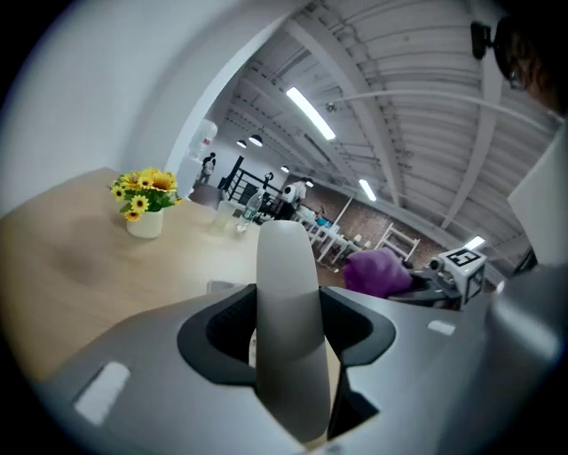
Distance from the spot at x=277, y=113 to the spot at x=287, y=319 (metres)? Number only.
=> 4.71
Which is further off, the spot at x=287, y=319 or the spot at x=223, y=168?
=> spot at x=223, y=168
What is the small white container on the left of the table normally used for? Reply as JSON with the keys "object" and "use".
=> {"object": "flower pot", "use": "holding flowers or a plant"}
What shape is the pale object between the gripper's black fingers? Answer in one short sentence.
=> It is long with a rounded top end.
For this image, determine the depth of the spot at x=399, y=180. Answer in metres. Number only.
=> 2.61
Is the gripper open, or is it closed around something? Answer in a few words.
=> Closed around a pale object
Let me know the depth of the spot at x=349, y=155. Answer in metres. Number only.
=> 3.52
